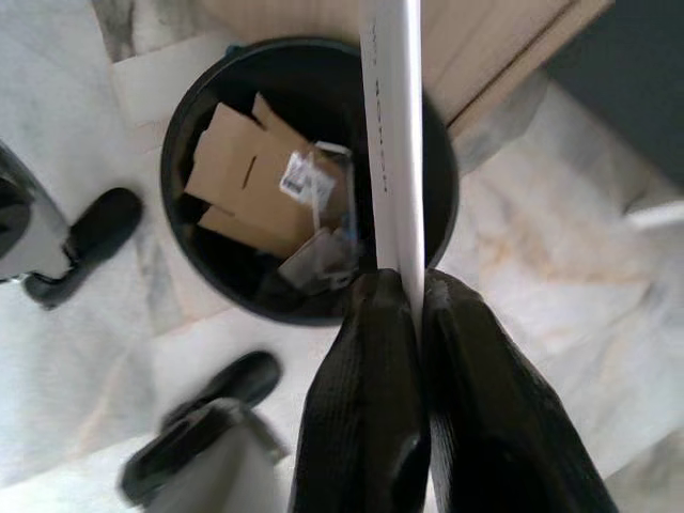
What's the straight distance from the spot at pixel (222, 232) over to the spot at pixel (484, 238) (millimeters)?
479 millimeters
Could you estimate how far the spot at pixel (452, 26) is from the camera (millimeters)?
383 millimeters
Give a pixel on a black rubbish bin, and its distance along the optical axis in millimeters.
(184, 229), 420 millimeters
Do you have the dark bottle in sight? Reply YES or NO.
NO
